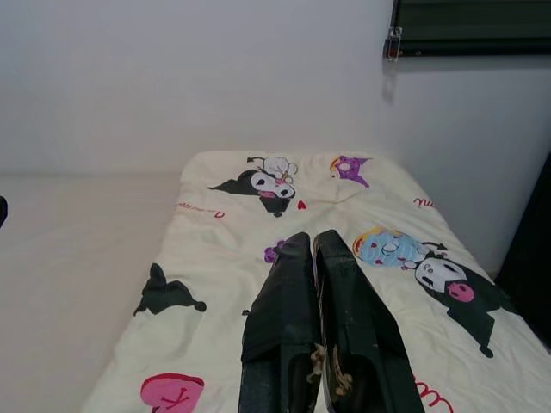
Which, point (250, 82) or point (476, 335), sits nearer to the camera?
point (476, 335)

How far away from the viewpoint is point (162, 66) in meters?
0.904

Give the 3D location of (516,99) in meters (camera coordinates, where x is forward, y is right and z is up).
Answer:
(0.925, 0.639, 0.275)

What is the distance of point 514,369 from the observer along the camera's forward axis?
461mm

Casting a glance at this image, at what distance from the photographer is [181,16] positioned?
852 millimetres

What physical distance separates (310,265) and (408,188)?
84.5 cm

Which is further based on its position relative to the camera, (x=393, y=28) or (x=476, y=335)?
(x=393, y=28)

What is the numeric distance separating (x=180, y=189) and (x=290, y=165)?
0.291 m

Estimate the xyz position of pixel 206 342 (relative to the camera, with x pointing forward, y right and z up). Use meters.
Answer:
(0.483, -0.095, -0.191)

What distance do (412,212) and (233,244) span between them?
16.40 inches

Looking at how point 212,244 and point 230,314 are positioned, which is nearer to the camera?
point 230,314

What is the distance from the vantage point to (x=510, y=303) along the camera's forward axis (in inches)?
22.53

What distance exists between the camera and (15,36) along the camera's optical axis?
2.906 feet

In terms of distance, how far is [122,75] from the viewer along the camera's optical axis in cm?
91.6

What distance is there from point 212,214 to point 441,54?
687mm

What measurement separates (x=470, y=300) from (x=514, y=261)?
725mm

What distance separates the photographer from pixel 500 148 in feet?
3.250

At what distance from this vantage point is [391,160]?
95.1 cm

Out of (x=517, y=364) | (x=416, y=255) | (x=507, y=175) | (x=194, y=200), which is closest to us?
(x=517, y=364)

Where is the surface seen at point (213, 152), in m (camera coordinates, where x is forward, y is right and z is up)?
(0.967, -0.170, 0.139)

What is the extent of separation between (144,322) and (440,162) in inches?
34.96

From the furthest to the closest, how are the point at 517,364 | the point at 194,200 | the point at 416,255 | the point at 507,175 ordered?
the point at 507,175, the point at 194,200, the point at 416,255, the point at 517,364

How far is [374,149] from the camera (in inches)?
39.44
